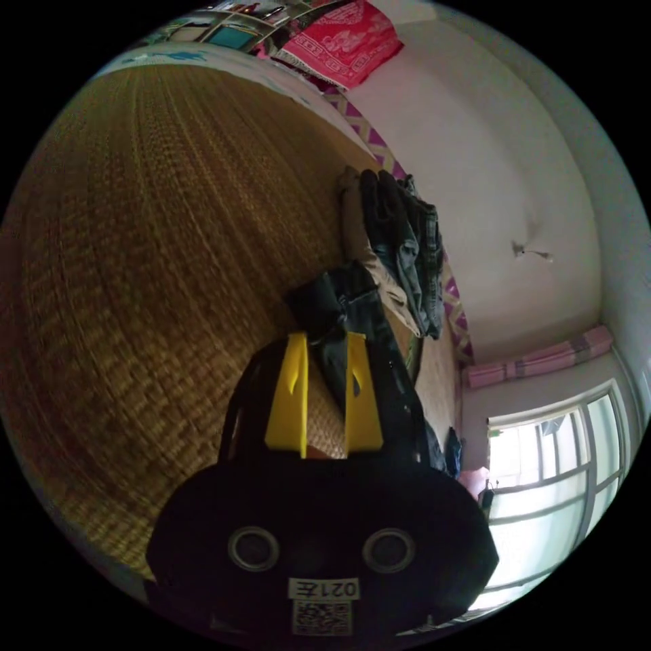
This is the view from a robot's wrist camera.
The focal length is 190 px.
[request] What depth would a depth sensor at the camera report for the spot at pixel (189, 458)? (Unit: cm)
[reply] about 11 centimetres
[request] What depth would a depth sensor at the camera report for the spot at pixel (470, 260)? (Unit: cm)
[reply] about 170 centimetres
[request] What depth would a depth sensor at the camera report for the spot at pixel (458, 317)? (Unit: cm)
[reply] about 211 centimetres
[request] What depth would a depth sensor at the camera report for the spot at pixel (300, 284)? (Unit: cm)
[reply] about 25 centimetres
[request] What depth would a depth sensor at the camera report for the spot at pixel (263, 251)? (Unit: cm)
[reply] about 21 centimetres
